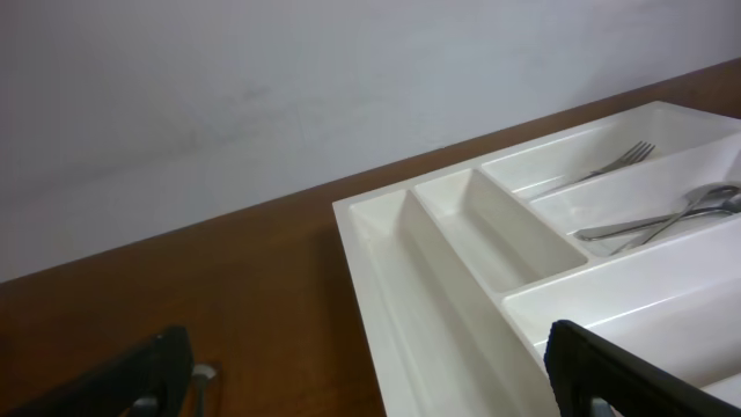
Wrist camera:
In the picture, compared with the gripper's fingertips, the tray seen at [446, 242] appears higher.
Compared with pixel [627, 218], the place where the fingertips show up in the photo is lower.
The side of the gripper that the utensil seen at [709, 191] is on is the right.
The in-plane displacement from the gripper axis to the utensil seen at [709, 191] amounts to 33.5 centimeters right and 7.5 centimeters down.
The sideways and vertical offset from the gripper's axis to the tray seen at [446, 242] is 6.7 centimeters right and 10.3 centimeters down.
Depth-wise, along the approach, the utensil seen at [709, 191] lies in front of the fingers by 27.0 centimeters.
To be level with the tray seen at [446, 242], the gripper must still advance 21.9 centimeters.
